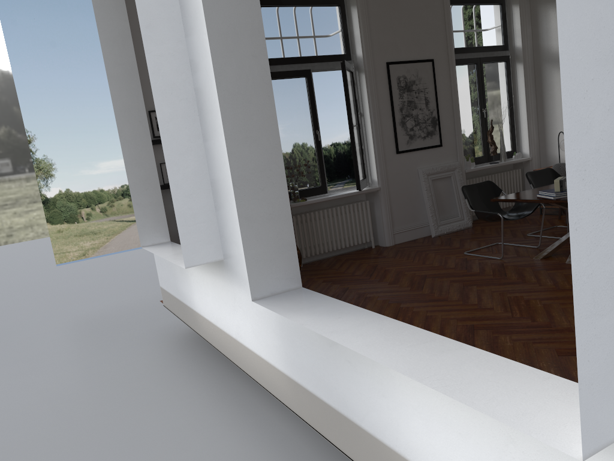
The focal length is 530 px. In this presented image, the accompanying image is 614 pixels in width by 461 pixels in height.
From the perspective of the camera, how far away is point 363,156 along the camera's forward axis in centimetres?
790

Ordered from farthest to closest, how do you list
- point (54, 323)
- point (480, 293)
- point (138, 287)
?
point (138, 287)
point (54, 323)
point (480, 293)

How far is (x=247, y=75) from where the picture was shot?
2.63 m

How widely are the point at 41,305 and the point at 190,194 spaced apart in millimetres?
6741

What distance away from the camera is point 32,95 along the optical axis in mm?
8548

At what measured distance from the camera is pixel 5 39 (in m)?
8.31

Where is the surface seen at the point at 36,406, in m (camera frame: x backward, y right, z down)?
(-5.01, -2.55, 1.55)

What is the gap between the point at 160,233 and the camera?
212 inches

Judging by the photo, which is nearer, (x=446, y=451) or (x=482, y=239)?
(x=446, y=451)

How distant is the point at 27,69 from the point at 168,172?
6.30m

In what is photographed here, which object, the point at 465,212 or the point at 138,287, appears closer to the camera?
the point at 465,212

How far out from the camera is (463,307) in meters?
4.84

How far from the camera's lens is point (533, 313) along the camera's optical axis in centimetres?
443

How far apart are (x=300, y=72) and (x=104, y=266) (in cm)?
746

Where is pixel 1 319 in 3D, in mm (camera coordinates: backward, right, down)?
(-8649, -4970, 1260)

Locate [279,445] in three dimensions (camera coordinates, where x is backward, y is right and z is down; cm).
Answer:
(-375, -19, 143)

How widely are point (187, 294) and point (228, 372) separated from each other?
86cm

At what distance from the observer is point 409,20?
25.7 feet

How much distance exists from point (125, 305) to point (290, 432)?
5307 mm

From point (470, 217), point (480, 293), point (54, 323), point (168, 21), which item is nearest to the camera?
point (168, 21)

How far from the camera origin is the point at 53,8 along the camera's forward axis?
8.58 meters

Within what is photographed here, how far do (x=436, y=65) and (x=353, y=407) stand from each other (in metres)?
6.75
